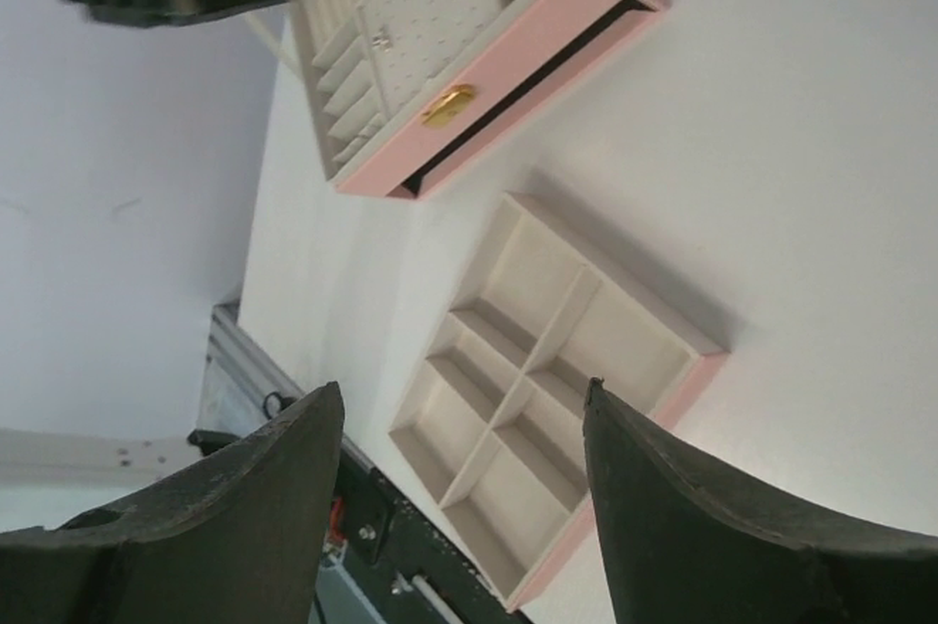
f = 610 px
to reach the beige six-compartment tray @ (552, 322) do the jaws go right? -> yes
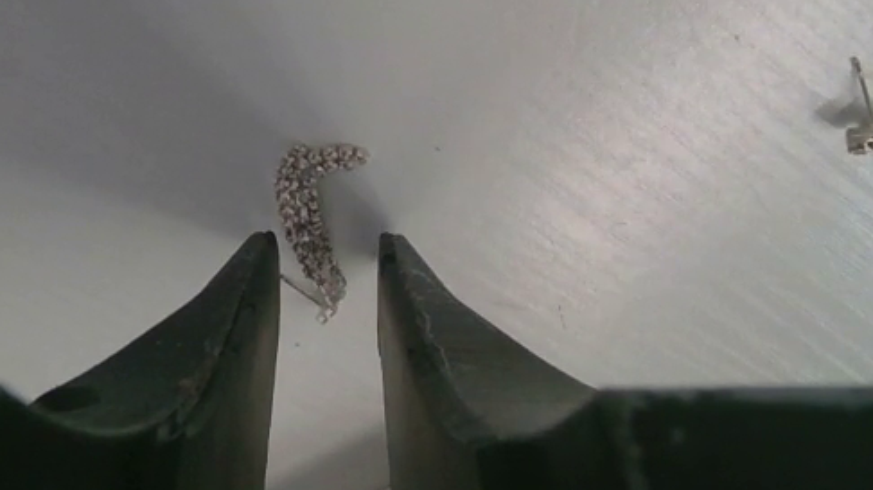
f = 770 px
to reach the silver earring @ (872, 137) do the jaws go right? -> yes
